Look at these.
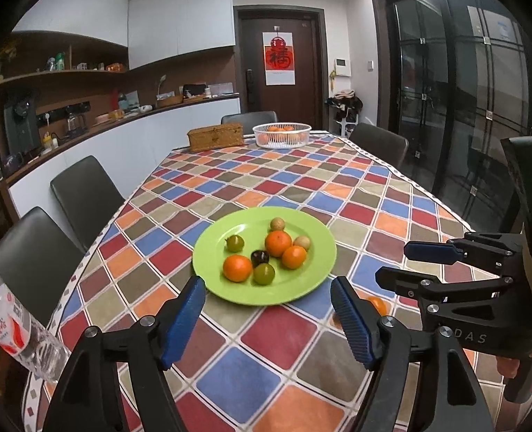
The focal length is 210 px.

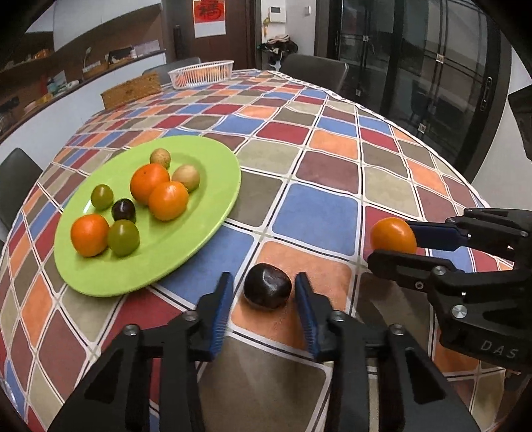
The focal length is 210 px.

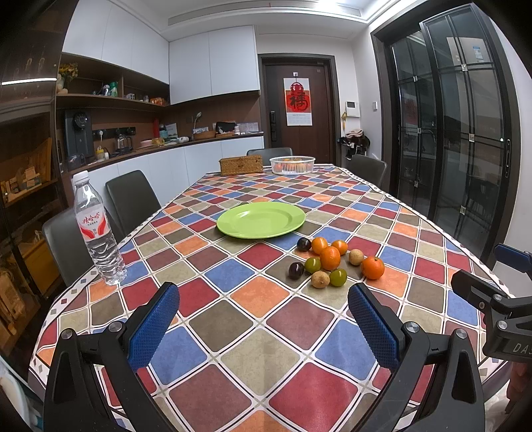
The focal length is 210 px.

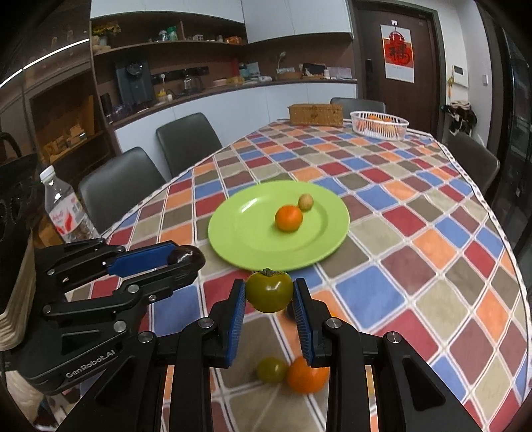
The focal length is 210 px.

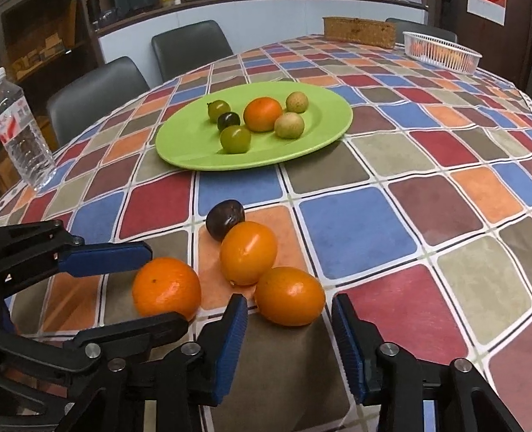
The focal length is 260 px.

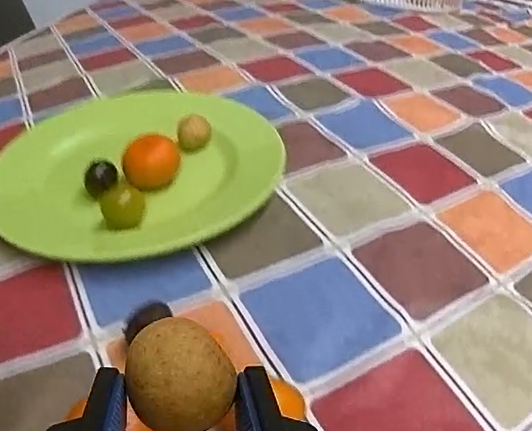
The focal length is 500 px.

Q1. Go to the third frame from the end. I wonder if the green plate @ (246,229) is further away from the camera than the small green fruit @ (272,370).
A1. yes

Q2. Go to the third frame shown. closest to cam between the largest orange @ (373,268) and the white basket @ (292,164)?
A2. largest orange

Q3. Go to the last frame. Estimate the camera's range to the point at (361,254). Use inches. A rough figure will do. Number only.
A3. 12

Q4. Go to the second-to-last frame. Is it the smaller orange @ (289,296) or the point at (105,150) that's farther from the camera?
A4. point at (105,150)

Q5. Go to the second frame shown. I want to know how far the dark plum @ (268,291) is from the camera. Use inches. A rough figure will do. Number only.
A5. 4

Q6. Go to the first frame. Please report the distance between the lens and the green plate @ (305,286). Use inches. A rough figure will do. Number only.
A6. 10

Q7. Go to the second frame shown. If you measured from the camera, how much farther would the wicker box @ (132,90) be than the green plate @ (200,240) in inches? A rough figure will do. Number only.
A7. 16

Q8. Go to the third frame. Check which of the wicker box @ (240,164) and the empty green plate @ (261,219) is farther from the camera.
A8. wicker box

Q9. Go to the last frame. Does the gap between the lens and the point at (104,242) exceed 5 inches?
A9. yes

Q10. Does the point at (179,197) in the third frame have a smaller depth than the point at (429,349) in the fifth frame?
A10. no

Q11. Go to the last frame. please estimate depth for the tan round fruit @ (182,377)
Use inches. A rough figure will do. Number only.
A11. 4

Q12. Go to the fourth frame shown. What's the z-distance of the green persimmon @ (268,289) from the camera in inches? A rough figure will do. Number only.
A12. 4

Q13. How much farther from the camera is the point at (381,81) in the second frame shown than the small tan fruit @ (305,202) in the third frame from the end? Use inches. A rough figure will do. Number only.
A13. 27

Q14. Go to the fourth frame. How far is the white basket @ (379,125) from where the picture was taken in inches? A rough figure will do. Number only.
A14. 25

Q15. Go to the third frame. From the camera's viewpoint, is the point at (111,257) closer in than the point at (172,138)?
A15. yes

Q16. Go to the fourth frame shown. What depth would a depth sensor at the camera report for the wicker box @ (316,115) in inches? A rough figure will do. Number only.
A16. 32

